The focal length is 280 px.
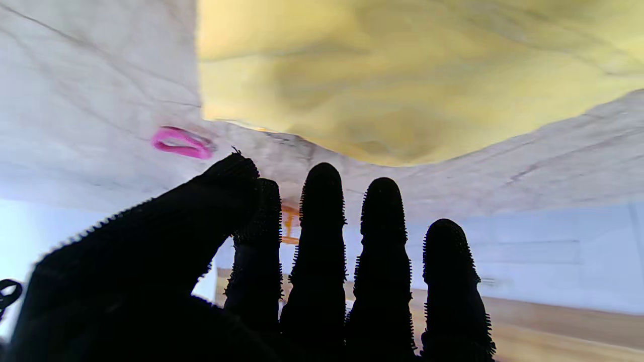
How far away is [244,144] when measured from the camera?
0.204 meters

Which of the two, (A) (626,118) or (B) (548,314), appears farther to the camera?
(B) (548,314)

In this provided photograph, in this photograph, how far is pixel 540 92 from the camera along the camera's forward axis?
12.1cm

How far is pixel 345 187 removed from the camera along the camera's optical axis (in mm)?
306

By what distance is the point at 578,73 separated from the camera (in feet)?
0.349

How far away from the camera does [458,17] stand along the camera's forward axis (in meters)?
0.087

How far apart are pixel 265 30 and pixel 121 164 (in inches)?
10.24

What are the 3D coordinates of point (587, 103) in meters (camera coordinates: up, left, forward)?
(0.040, -0.126, 0.125)

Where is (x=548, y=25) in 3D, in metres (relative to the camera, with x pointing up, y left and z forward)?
(0.053, -0.075, 0.087)

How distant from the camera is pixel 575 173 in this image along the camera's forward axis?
0.213m

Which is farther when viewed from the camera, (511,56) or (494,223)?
(494,223)

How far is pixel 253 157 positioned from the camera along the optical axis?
9.14 inches

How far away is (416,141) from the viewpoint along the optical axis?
0.178 m

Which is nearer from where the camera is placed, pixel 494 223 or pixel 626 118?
pixel 626 118

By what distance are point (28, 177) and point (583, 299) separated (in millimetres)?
732

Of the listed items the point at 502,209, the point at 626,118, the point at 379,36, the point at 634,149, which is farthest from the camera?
the point at 502,209

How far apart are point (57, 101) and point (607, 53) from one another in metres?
0.268

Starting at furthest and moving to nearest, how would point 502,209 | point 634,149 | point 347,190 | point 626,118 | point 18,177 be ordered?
point 18,177 → point 502,209 → point 347,190 → point 634,149 → point 626,118

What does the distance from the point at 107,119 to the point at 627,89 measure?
0.277 metres

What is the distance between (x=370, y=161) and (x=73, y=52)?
182 mm

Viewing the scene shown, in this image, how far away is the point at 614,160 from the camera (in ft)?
0.600

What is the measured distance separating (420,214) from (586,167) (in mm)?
244

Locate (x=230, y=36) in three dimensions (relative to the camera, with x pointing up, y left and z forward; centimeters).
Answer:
(5.7, 3.1, 10.2)
